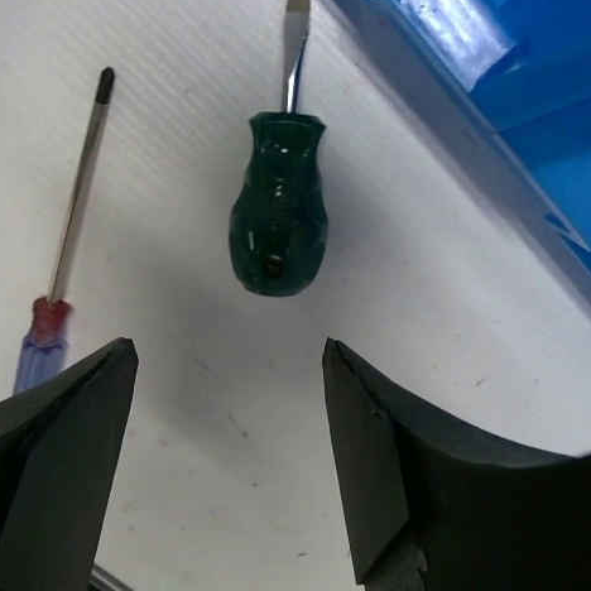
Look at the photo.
**Question:** How far forward is the stubby green-handled screwdriver @ (x=280, y=212), measured from the fingertips along where the gripper points? Use cm.
**Answer:** About 3.8 cm.

**Question:** From the jaws, how far left or right is the stubby green-handled screwdriver @ (x=280, y=212)? Use cm.
**Answer:** Right by 1.6 cm.

